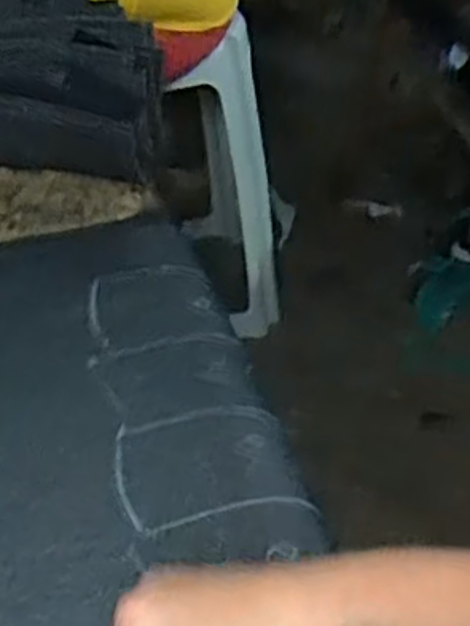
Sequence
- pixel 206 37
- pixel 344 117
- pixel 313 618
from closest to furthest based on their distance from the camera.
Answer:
pixel 313 618, pixel 206 37, pixel 344 117

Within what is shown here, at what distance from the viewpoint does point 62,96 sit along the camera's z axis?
71.9cm

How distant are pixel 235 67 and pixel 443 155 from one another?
0.622 meters

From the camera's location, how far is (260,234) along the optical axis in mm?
1697

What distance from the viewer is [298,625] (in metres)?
0.336

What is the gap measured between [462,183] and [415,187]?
9.3 centimetres

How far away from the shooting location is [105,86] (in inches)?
28.61

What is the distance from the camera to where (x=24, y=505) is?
502mm

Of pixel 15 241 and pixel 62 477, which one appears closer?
pixel 62 477

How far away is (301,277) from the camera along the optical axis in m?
1.929

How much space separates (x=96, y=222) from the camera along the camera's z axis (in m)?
0.733

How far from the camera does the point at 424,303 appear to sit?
6.053 ft

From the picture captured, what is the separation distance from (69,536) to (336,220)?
1.561 m

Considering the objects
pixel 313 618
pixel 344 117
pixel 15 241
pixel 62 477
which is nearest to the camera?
pixel 313 618

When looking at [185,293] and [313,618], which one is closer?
[313,618]

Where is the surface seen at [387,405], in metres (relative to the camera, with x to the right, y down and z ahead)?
(0.247, 0.153, 1.555)

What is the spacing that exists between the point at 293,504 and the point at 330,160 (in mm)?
1498

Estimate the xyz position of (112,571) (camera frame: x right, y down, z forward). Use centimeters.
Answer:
(-6.2, 13.1, 46.0)

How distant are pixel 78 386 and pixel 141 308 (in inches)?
3.02

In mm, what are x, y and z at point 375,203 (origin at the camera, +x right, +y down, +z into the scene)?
(286, -227, 1982)

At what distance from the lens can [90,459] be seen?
1.732 feet

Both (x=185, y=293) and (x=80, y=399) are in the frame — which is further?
(x=185, y=293)

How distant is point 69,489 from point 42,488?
0.053ft
